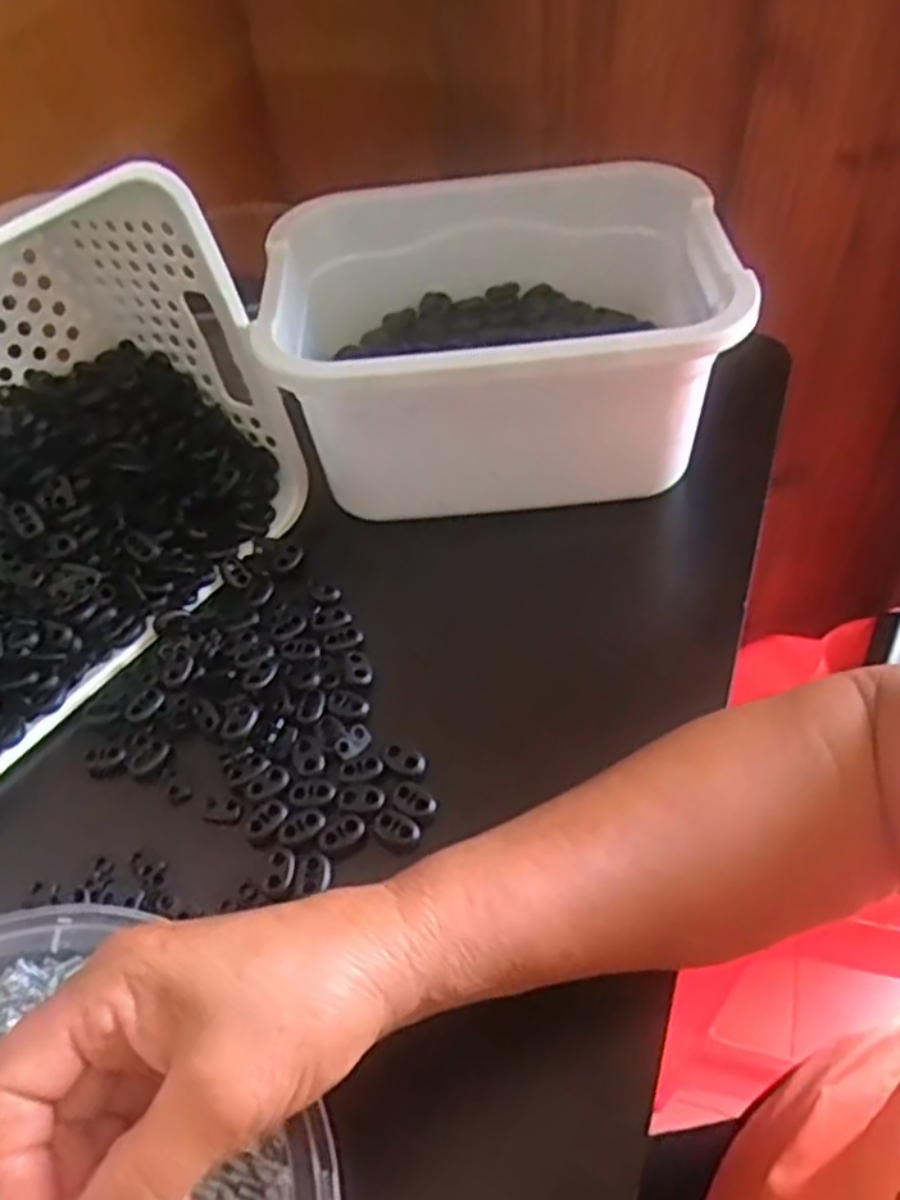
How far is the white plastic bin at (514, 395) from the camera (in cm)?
50.6
